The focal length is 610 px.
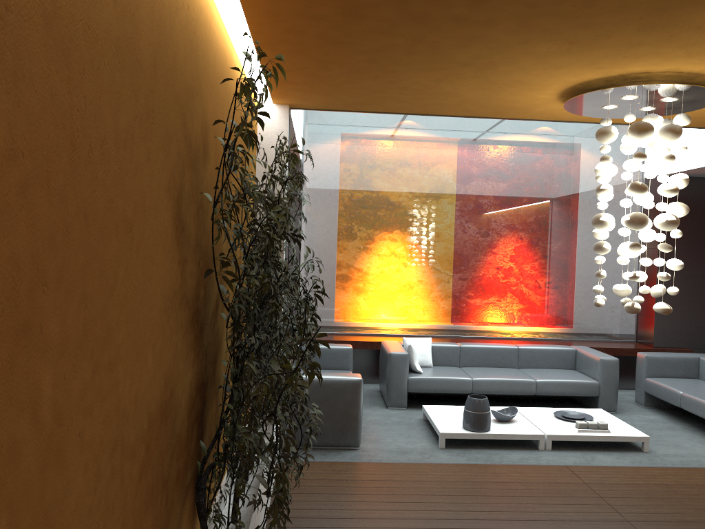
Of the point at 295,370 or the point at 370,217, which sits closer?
the point at 295,370

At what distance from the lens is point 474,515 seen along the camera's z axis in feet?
14.0

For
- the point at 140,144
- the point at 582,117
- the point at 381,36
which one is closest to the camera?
the point at 140,144

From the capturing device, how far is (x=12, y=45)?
1.06m

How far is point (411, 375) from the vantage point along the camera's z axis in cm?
714

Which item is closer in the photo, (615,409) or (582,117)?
(582,117)

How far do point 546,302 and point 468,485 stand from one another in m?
4.70

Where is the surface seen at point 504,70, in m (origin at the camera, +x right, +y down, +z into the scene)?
(0.97, -1.23, 3.86)

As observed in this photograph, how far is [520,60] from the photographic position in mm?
3647

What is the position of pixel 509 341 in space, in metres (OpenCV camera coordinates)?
(2.22, 1.09, 8.66)

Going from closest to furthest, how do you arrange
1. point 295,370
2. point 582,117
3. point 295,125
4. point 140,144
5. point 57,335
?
point 57,335
point 140,144
point 295,370
point 582,117
point 295,125

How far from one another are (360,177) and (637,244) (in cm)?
514

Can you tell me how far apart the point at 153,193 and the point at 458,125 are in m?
7.35

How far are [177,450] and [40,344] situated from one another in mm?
1388

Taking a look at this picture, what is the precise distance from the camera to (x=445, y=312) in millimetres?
8833

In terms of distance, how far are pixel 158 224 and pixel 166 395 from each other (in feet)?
2.12

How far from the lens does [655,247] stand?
8555 mm

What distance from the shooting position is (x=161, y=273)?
211cm

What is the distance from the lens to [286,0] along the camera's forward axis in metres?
2.88

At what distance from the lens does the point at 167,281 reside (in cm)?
220

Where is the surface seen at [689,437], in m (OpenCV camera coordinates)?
(3.51, 1.80, 6.36)

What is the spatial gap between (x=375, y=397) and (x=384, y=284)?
1828 millimetres

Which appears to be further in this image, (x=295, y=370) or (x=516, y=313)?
(x=516, y=313)
